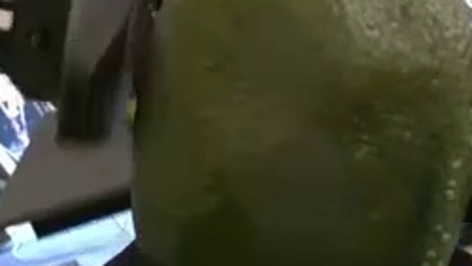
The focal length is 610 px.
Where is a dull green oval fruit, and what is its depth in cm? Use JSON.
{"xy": [318, 99], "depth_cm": 7.5}
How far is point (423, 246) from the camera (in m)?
0.079
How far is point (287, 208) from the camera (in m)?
0.078
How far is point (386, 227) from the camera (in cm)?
7.8
